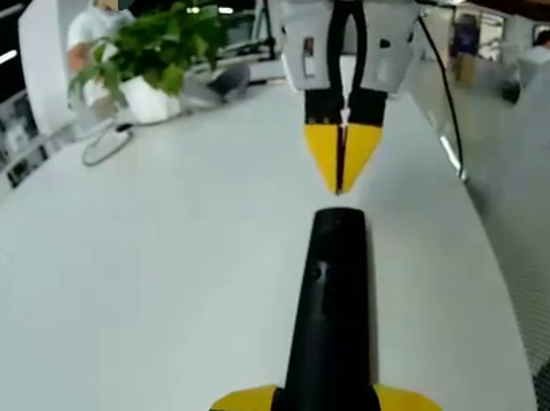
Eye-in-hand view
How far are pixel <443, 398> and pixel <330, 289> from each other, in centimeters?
approx 8.2cm
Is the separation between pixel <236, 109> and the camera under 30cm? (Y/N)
N
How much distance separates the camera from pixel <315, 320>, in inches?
Roughly 5.1in from the viewpoint.
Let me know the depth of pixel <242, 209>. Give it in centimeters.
Roughly 24.9cm from the viewpoint.
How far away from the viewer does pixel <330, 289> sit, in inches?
About 5.6in from the camera.
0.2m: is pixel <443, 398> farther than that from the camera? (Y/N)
N
